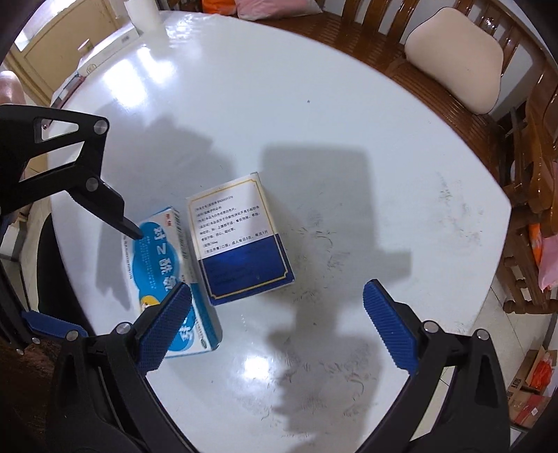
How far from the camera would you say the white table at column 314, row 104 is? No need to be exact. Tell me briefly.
201 mm.
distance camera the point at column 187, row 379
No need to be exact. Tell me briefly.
It's roughly 137 mm from the lens.
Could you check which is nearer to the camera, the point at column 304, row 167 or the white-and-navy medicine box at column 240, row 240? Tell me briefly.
Going with the white-and-navy medicine box at column 240, row 240.
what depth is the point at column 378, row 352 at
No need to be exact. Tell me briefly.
That's 139 mm.
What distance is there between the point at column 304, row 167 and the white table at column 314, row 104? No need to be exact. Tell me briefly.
roughly 81 mm
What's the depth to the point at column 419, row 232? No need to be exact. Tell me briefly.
I'd say 163 mm.
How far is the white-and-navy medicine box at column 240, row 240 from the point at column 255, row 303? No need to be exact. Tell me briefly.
Roughly 51 mm in a straight line.
